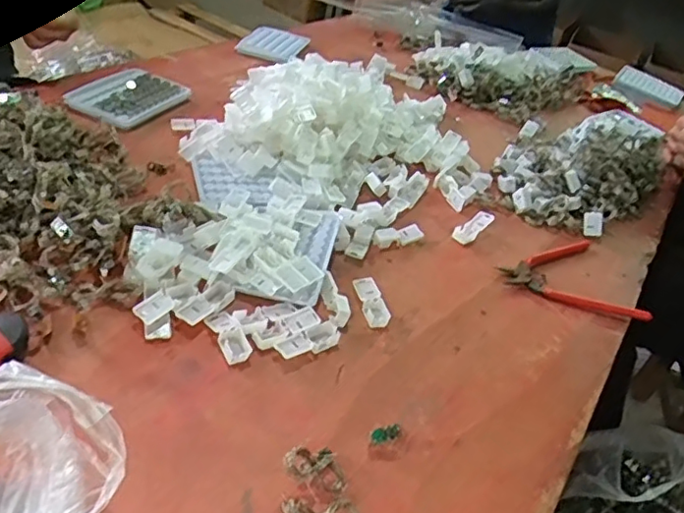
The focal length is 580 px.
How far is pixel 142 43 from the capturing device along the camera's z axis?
6.012 ft

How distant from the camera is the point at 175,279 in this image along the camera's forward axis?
1.602 ft

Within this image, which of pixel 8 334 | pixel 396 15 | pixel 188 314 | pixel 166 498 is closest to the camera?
pixel 166 498

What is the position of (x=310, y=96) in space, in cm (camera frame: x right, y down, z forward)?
(-3.8, -19.0, 69.5)

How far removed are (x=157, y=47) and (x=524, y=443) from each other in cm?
174.1

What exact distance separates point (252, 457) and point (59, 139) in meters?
0.367

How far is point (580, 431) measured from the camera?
1.495ft

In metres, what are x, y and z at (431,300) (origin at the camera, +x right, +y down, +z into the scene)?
(0.085, 0.041, 0.549)

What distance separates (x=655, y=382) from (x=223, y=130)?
1018mm

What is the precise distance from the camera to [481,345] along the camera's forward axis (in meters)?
0.517

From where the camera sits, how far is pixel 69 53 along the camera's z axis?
1.428m

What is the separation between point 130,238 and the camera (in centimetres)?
50.5

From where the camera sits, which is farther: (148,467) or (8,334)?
(8,334)

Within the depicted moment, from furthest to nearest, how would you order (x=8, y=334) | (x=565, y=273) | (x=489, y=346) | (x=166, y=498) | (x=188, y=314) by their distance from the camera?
(x=565, y=273) → (x=489, y=346) → (x=188, y=314) → (x=8, y=334) → (x=166, y=498)

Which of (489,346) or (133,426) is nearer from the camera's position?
(133,426)

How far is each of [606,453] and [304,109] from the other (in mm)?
610

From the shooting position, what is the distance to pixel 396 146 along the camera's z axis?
2.411 feet

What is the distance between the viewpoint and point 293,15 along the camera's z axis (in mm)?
2587

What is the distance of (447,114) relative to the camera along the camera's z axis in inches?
34.25

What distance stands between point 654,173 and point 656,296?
0.167 m

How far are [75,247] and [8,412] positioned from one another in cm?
18.0

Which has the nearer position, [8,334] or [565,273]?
[8,334]

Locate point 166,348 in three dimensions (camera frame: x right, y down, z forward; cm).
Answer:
(-13.3, 7.0, 44.3)
